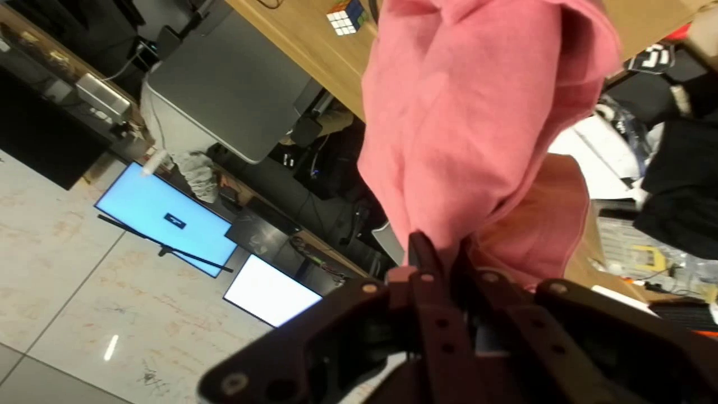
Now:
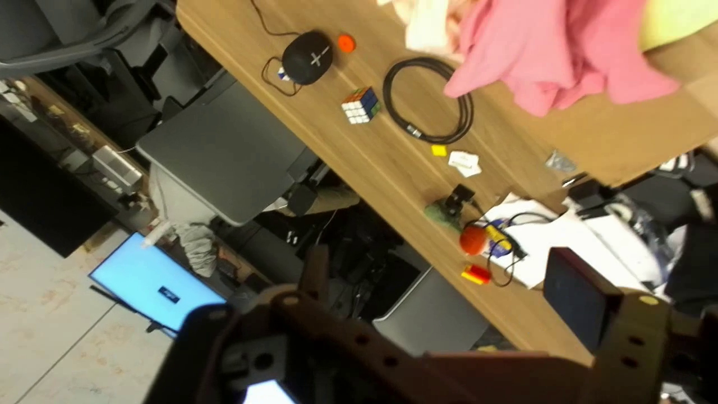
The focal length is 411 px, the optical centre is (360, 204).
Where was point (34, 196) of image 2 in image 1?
[26, 131]
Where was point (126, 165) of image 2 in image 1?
[112, 94]
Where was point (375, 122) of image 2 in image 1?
[362, 32]
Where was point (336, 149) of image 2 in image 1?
[324, 64]
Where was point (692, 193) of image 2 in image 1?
[672, 89]
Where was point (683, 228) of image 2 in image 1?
[661, 124]
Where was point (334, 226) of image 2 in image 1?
[328, 147]
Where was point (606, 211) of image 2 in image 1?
[590, 112]
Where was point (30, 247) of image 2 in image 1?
[32, 182]
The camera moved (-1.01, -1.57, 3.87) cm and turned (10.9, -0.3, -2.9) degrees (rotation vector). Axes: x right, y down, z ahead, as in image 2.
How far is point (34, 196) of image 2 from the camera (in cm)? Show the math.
In image 1: (26, 131)
Lens distortion: small
Corrected for the turn = (26, 131) rotated by (-10.9, 0.3, 2.9) degrees = (38, 194)
Shift in x = 38 − 34 = 4 px, too small to triangulate
Depth ≈ 233.5 cm
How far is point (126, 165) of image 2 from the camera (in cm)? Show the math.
In image 1: (112, 94)
Lens distortion: small
Corrected for the turn = (112, 94) rotated by (-10.9, 0.3, 2.9) degrees = (127, 163)
Shift in y = 163 − 165 = -2 px, too small to triangulate
Depth ≈ 222.8 cm
